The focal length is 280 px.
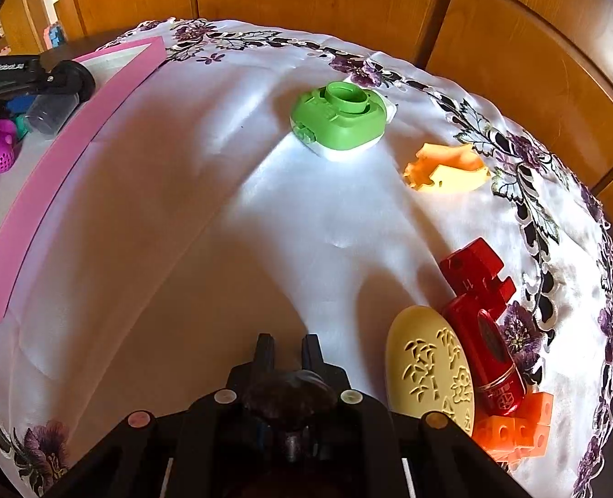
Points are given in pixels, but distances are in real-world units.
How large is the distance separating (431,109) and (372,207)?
15.2 centimetres

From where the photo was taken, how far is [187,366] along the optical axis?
0.353ft

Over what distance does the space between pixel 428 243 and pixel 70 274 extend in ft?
0.682

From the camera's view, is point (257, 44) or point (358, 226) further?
point (257, 44)

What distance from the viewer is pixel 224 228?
0.462 feet

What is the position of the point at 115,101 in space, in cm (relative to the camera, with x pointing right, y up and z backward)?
(-15.6, 12.8, -17.0)

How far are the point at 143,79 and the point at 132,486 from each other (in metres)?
0.296

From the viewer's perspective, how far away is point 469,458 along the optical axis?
0.158 feet

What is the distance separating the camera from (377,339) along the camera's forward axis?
0.415ft

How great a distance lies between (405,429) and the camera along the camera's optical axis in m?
0.067

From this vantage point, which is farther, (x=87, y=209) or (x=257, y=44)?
(x=257, y=44)

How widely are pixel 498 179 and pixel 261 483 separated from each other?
261 mm

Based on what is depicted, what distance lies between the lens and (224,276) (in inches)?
5.09

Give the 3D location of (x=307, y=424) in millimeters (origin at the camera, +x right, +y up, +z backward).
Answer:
(1, -50, -69)

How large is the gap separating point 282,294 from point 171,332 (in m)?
0.056

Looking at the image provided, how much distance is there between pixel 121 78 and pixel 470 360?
312mm

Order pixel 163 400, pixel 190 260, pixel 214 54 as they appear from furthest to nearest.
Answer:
1. pixel 214 54
2. pixel 190 260
3. pixel 163 400

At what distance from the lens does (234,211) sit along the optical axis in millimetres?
146

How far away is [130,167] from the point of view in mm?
151

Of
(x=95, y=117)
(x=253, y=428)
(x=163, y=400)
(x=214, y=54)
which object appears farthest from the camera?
(x=214, y=54)

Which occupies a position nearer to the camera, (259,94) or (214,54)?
(259,94)

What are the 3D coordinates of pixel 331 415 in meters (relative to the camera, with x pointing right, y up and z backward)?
(0.008, -0.050, -0.073)

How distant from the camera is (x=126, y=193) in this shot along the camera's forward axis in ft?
0.466
